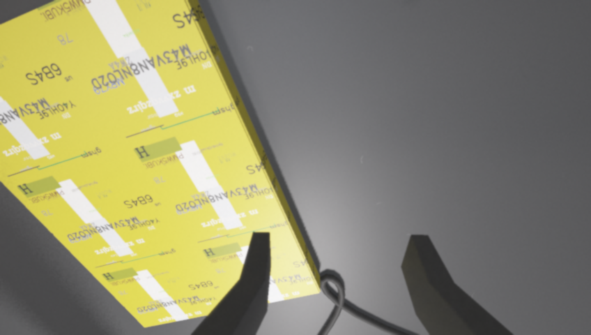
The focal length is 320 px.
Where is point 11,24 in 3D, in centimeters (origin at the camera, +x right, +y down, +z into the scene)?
(-13.1, -6.6, 14.9)

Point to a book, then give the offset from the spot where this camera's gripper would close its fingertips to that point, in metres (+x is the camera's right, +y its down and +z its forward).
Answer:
(142, 154), offset (-0.105, -0.041, 0.051)

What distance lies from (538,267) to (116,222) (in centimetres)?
31.0

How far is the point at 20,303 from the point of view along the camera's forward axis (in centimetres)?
28.6

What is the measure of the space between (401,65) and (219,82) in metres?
0.10

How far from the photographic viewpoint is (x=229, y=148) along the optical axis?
18.1 centimetres

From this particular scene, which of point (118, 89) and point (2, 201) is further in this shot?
point (2, 201)

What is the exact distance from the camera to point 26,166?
19.0cm

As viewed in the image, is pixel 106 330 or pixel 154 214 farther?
pixel 106 330

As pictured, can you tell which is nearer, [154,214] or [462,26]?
[462,26]

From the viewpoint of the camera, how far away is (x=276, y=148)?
0.649ft

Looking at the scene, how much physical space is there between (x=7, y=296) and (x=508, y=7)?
1.376ft

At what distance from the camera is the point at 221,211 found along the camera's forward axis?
20.5cm

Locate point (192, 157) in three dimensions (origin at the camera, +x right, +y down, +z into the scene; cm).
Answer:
(-5.9, -0.6, 18.4)

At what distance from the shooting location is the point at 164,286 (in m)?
0.24

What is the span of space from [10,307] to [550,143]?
0.44 m

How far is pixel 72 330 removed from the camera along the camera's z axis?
30.6 cm

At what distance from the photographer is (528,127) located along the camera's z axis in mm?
187
